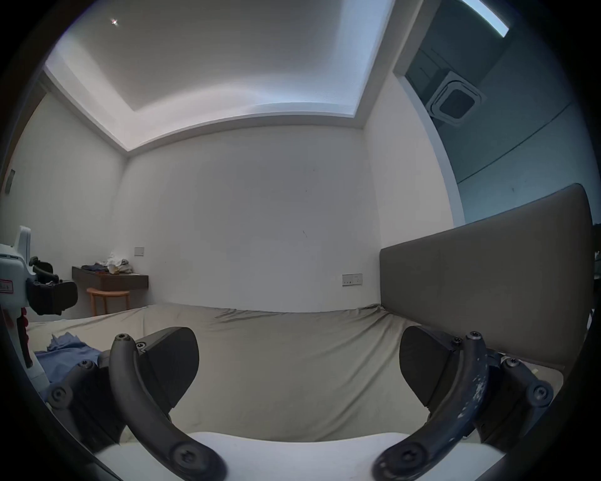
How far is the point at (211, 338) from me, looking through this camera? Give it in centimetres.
74.4 cm.
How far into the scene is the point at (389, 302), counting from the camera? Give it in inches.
47.2 in.
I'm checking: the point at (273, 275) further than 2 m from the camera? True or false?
False.
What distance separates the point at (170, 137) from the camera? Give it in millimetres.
1552 mm.
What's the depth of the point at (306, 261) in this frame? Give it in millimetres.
1441 mm.
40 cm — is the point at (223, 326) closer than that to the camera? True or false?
False.
